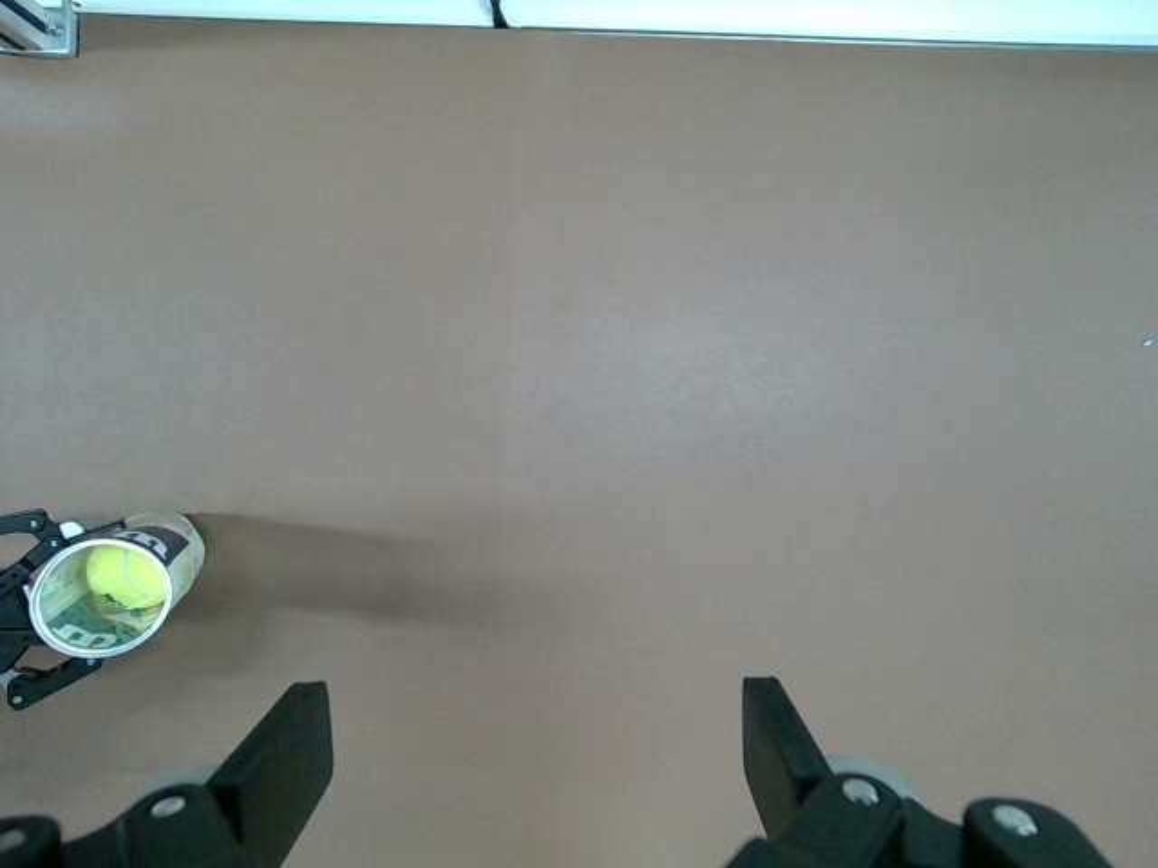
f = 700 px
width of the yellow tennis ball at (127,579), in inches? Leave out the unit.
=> 2.3
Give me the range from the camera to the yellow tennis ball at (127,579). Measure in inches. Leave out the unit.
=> 21.5
